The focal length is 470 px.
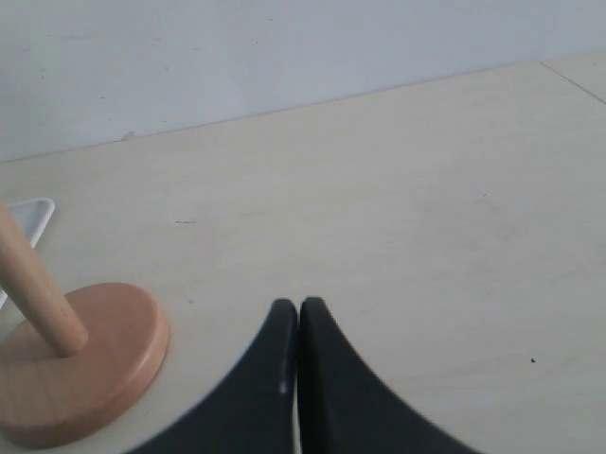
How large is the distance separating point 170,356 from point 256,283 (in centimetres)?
8.5

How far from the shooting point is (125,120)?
26.07 inches

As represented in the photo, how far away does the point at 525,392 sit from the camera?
0.27 meters

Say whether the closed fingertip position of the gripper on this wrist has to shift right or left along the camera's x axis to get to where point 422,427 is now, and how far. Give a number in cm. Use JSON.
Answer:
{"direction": "right", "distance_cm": 1.8}

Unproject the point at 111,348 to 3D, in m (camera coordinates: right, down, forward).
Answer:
(-0.132, 0.098, 0.327)

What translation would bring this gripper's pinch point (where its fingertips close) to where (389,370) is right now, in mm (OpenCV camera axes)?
(56, 71, 176)

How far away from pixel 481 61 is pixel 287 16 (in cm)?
27.4

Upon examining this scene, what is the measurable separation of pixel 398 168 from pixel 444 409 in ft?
0.88

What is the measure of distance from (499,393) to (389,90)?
1.557 ft

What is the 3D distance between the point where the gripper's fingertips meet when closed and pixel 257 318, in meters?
0.24

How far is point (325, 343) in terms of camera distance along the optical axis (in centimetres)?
9.3

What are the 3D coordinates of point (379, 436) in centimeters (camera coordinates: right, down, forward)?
(1.0, 3.1, 6.3)

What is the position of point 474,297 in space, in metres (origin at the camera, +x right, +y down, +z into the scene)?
(0.122, 0.064, 0.331)

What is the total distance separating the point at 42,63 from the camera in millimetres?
610

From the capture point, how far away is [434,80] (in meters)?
0.66

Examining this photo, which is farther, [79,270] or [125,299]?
[79,270]

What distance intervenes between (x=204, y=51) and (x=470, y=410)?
522mm

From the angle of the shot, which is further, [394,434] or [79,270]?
[79,270]

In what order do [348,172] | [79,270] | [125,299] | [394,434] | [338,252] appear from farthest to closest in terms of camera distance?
[348,172] > [79,270] > [338,252] > [125,299] > [394,434]

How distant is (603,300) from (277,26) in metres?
0.47

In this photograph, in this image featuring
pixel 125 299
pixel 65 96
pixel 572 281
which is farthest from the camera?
pixel 65 96

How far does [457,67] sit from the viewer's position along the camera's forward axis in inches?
25.68

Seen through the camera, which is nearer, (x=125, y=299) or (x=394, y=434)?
(x=394, y=434)

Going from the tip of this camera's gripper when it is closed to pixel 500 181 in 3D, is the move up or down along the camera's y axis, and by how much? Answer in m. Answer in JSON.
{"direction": "up", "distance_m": 0.056}

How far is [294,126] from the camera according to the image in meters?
0.62

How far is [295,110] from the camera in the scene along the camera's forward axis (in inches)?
26.05

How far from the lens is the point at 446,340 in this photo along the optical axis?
1.005 feet
